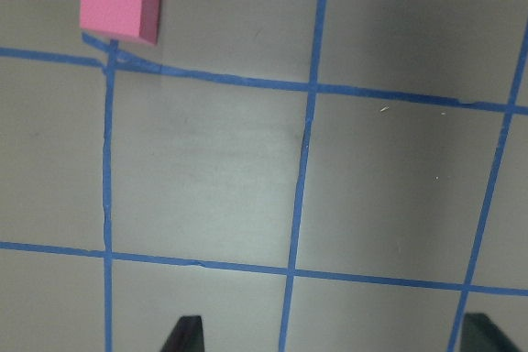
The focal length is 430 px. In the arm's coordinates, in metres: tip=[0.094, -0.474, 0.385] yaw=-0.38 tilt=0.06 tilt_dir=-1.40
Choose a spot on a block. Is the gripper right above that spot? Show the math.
Block: at (129, 20)
Where the gripper would land: (307, 171)
Offset right in the image: about -0.174 m
Offset up in the image: about 0.164 m
Image right, in the arm's axes = (cos(yaw), sin(yaw)) = (cos(-0.38), sin(-0.38)) = (0.929, -0.371)
Image up, in the arm's axes = (-sin(yaw), cos(yaw)) = (0.371, 0.929)
Move = offset right * image right + offset up * image up = -0.174 * (0.929, -0.371) + 0.164 * (0.371, 0.929) = (-0.101, 0.217) m
Target = tip + move = (0.094, -0.474) + (-0.101, 0.217) = (-0.007, -0.257) m
Distance to move = sqrt((-0.101)^2 + 0.217^2) = 0.239 m
Lined up (within 0.02 m)? 0.239 >= 0.02, so no
